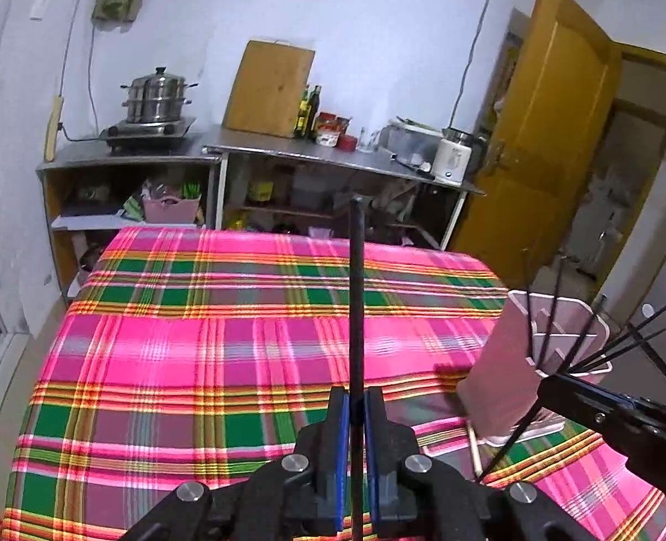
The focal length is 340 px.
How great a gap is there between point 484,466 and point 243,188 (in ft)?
4.765

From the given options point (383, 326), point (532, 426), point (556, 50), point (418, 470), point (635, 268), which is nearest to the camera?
point (418, 470)

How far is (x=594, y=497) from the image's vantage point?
0.778ft

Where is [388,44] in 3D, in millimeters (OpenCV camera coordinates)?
(244, -1132, 1395)

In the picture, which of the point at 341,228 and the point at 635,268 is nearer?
the point at 341,228

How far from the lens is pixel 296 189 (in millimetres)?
1574

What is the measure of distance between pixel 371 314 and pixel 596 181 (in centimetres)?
382.0

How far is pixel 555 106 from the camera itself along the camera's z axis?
1.328m

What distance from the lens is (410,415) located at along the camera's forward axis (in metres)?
0.323

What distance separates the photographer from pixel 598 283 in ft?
8.224

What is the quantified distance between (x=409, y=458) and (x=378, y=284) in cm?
46.9

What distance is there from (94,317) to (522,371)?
1.570 feet

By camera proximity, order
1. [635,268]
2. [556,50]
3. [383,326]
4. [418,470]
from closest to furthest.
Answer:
1. [418,470]
2. [383,326]
3. [556,50]
4. [635,268]

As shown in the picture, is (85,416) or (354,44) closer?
(85,416)

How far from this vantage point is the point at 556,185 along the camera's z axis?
1620mm

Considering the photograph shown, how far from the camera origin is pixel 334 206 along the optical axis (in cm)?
165.7

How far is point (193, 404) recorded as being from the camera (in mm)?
281

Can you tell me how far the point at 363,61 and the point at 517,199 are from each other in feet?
3.506

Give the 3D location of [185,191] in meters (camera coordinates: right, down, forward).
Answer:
(-0.544, -0.299, 1.145)

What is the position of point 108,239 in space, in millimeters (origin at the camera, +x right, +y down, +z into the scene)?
(-966, -158, 1221)

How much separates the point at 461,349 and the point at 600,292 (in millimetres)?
3068

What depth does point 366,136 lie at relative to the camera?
1.544m

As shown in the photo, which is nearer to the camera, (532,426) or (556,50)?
(532,426)
